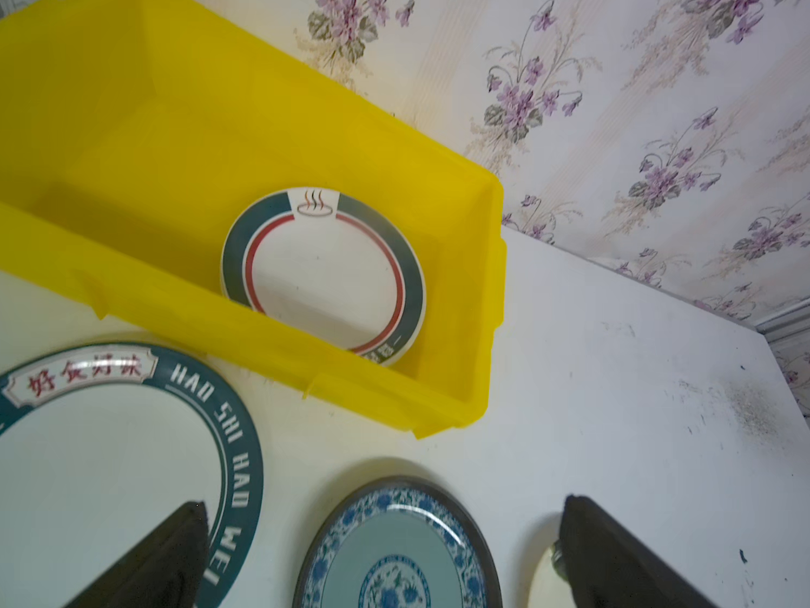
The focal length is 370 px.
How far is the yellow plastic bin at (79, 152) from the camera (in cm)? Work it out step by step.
Physical size: about 24.3 cm
Edge pixels: (147, 328), (270, 46)
Apparent size = sqrt((270 - 147)^2 + (328 - 46)^2) = 308 px
Distance from the camera = focal length * physical size / apparent size = 370 * 24.3 / 308 = 29.2 cm
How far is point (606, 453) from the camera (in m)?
0.389
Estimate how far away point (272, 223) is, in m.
0.327
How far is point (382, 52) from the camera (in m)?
0.388
